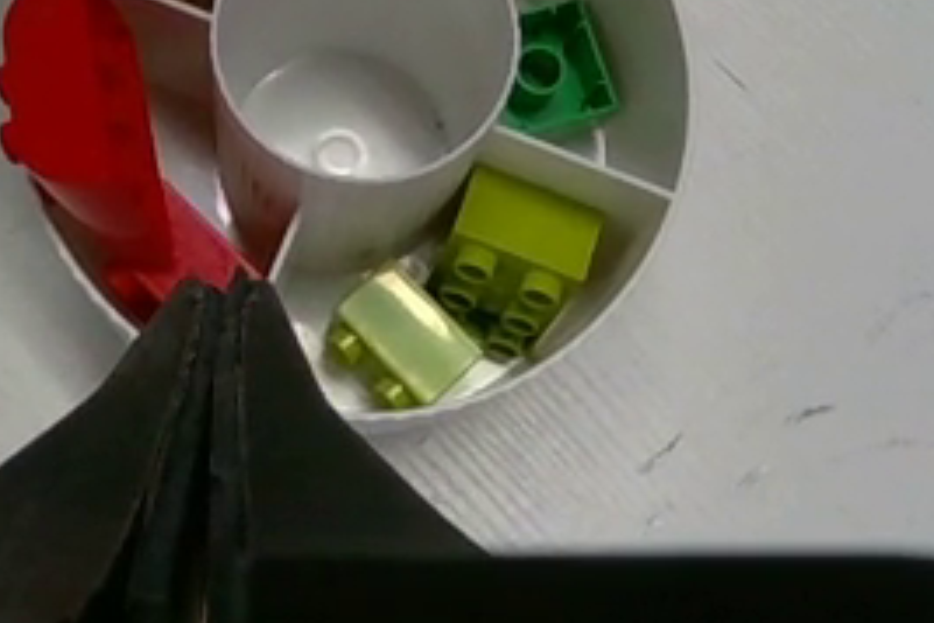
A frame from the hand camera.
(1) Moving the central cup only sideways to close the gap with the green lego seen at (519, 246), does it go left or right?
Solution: right
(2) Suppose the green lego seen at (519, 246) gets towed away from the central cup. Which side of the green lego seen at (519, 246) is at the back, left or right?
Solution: left
